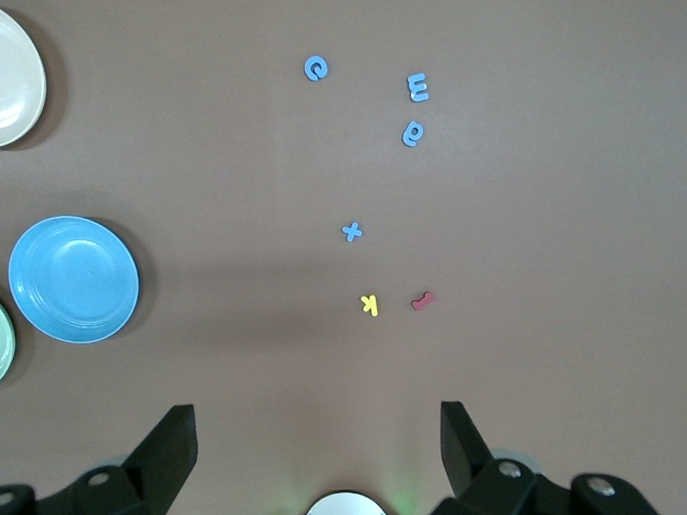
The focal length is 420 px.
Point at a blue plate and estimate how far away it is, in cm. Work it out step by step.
Pixel: (72, 270)
Endpoints: (26, 232), (121, 326)
Size in the image = sqrt((121 - 26)^2 + (326 - 232)^2) = 134 px
True size: about 19.7 cm
Depth = focal length * true size / size in the image = 420 * 19.7 / 134 = 61.7 cm
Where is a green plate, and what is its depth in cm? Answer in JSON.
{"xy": [5, 326], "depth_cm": 65.2}
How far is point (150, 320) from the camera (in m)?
0.66
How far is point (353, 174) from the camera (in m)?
0.62
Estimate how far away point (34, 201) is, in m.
0.63
